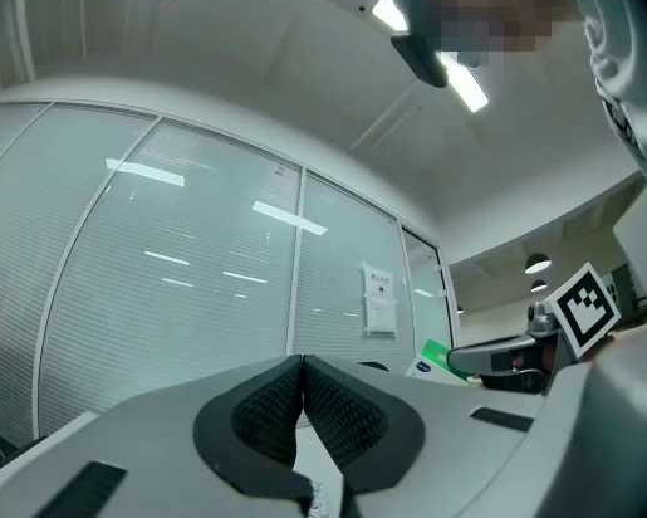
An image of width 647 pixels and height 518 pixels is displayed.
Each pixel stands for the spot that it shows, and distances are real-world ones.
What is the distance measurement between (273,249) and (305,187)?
644 millimetres

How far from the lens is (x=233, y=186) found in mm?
1084

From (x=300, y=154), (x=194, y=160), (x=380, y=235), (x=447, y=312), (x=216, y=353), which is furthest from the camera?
(x=447, y=312)

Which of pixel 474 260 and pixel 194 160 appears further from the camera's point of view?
pixel 474 260

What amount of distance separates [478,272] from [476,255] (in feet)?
15.078

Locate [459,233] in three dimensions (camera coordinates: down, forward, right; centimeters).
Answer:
(-42.0, 276.0, 218.8)

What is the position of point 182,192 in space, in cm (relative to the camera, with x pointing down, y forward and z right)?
(-38.8, 88.2, -79.2)

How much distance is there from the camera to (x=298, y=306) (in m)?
1.043

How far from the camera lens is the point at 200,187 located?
37.58 inches

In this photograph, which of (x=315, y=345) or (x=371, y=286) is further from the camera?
(x=371, y=286)

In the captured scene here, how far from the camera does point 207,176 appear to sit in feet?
3.304

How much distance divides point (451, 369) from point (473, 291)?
802.9 centimetres

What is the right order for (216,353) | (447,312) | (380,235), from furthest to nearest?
(447,312) → (380,235) → (216,353)

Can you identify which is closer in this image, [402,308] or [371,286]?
[371,286]

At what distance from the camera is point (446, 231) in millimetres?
2932

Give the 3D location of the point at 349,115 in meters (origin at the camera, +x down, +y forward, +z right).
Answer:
(-2.000, 2.301, 0.407)

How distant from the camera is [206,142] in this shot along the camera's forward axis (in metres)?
1.088

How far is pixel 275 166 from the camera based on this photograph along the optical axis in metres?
1.356

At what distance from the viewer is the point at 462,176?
9.369 feet

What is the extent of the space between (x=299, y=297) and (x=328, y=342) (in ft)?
1.064

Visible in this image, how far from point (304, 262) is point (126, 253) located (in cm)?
98.1

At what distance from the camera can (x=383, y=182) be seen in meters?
2.391

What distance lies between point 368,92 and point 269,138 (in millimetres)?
1653
